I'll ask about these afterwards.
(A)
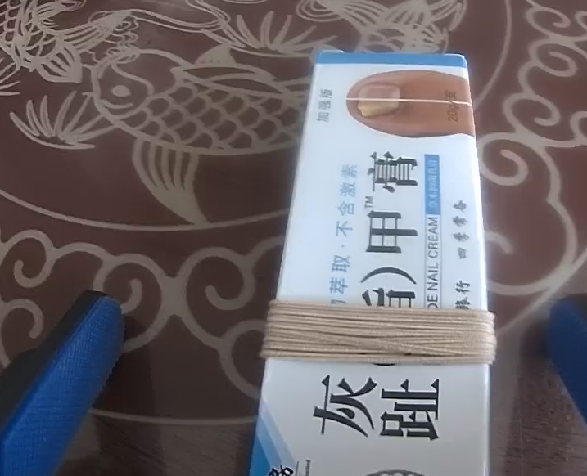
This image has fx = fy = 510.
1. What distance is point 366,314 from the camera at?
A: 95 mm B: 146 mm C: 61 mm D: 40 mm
A
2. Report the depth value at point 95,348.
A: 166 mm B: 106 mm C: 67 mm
B
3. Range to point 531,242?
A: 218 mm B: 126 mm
B
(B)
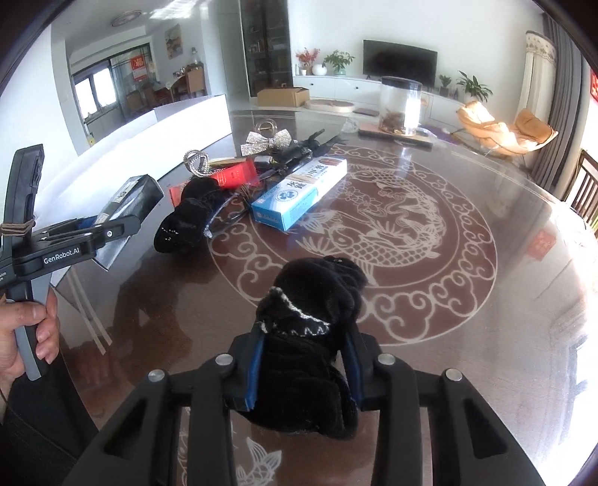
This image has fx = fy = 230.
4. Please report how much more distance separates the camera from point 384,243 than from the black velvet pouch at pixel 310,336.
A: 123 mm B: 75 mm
A
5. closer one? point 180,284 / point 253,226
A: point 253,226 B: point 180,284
B
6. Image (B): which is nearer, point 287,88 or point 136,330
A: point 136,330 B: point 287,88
A
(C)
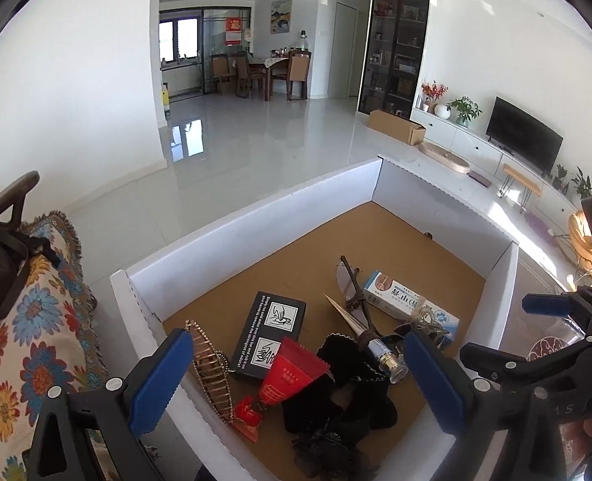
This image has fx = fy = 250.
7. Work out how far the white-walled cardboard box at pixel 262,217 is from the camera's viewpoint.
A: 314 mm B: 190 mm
A
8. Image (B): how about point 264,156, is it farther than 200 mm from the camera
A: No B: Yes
B
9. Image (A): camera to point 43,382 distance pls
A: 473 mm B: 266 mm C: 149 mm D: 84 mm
D
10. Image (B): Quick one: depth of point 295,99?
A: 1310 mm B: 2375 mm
B
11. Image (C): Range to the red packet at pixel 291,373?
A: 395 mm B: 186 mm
B
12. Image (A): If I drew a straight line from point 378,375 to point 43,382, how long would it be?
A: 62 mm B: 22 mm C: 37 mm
A
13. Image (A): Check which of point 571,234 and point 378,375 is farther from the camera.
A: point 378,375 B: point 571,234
B
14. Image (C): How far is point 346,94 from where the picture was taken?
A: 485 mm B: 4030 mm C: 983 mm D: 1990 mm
B
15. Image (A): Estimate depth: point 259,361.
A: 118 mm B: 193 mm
A
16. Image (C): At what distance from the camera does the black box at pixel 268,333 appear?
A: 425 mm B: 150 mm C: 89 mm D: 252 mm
D
